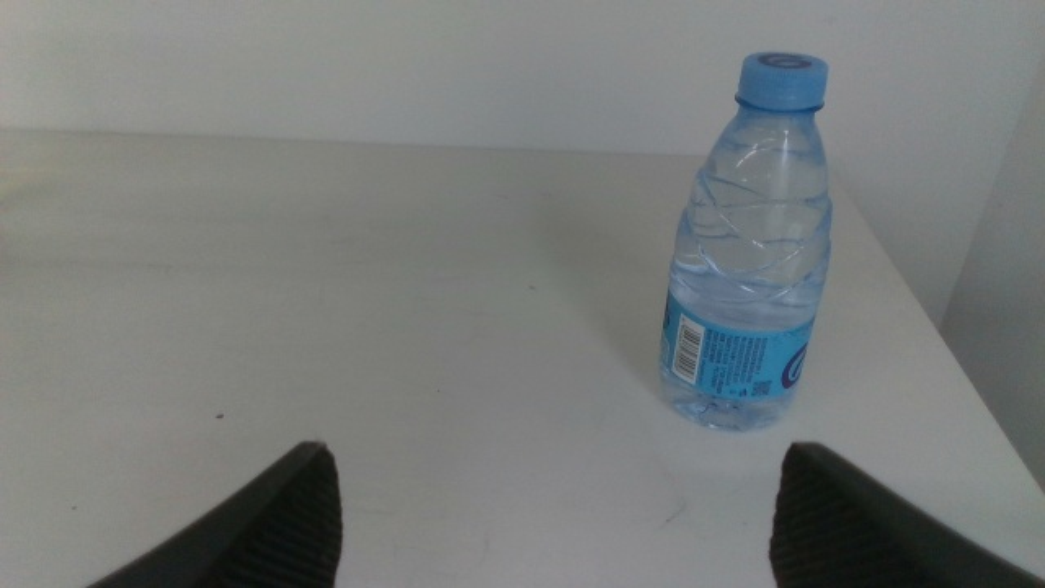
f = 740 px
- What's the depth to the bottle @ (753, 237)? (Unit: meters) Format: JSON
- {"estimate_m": 0.294}
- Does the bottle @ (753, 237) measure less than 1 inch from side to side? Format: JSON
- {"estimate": false}
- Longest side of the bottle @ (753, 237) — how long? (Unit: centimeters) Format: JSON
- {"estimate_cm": 16.2}
